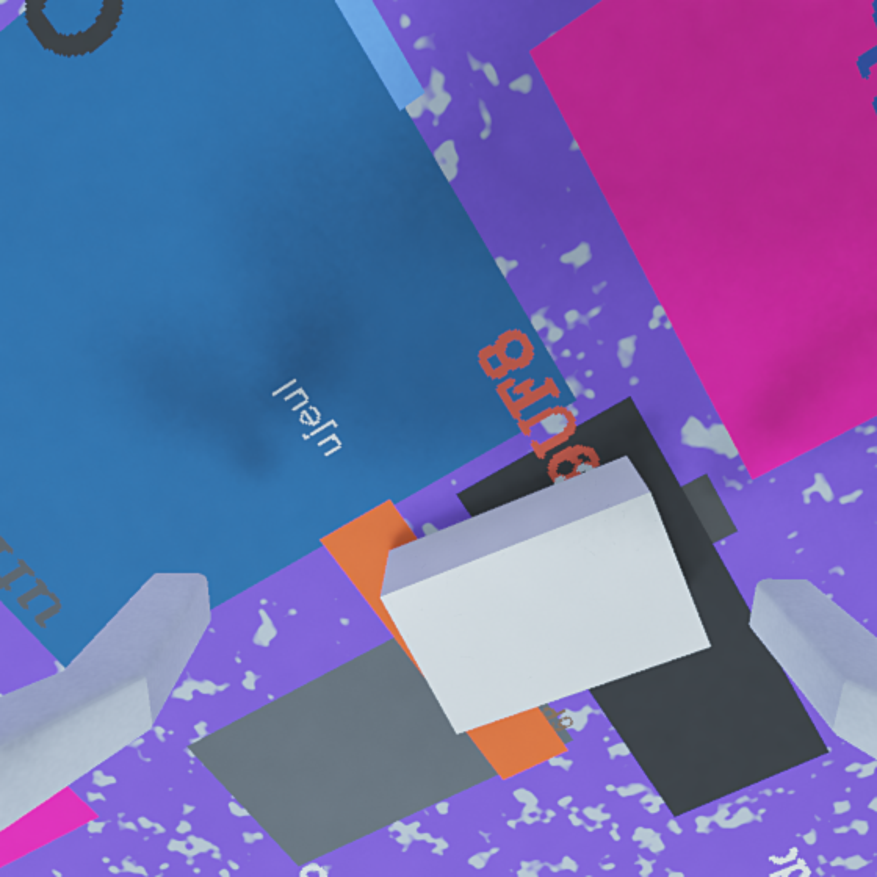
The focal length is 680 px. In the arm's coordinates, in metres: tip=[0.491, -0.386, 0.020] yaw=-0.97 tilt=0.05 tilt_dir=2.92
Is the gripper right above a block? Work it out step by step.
Block: pixel (542, 597)
Spot straight below the gripper: (476, 500)
Error right in the image ≈ 0.014 m
Error up in the image ≈ -0.013 m
Image right, in the arm's axes = (cos(yaw), sin(yaw)) = (cos(-0.97), sin(-0.97)) = (0.565, -0.825)
Image up, in the arm's axes = (-sin(yaw), cos(yaw)) = (0.825, 0.565)
Move = error right × image right + error up × image up = 0.014 × (0.565, -0.825) + (-0.013) × (0.825, 0.565) = (-0.003, -0.019) m
Goal = tip + move = (0.491, -0.386) + (-0.003, -0.019) = (0.488, -0.405) m
Length of the move = √((-0.003)² + (-0.019)²) = 0.019 m
Lined up (within 0.02 m)? 0.019 < 0.02, so yes
